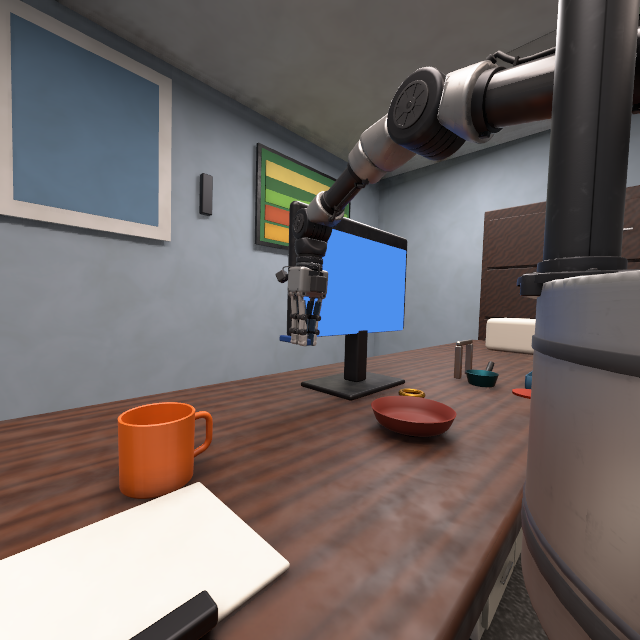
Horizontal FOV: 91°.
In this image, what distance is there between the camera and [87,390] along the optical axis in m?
2.34

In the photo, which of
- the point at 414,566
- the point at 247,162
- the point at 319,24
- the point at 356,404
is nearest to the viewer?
the point at 414,566

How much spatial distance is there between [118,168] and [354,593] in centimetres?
291.7

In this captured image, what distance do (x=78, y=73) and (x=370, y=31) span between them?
206.1 centimetres

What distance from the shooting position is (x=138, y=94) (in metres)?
2.42

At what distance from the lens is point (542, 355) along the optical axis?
24.9 cm

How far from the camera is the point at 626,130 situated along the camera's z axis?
243 millimetres

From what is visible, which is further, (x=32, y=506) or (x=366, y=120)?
(x=366, y=120)

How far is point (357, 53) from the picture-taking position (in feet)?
8.09

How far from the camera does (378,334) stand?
16.309 feet

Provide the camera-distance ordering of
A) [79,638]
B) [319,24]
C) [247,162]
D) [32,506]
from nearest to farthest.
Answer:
[79,638] → [32,506] → [319,24] → [247,162]

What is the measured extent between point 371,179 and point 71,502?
679 millimetres

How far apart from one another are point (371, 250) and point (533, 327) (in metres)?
1.47

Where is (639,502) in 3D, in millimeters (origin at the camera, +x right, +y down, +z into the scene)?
(168, 96, 165)

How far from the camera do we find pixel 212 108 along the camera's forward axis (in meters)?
2.92

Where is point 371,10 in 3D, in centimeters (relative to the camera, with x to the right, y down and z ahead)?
(34.5, -207.6, 210.6)

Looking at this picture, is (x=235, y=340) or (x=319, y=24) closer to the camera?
(x=319, y=24)

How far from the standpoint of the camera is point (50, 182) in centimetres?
207.7

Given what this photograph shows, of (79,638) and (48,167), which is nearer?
(79,638)

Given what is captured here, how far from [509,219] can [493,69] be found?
2.75 meters

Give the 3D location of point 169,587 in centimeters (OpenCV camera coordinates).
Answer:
(-14.1, 25.1, 29.4)

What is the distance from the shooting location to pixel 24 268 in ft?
6.76

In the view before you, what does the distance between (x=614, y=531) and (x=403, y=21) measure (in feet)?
9.84
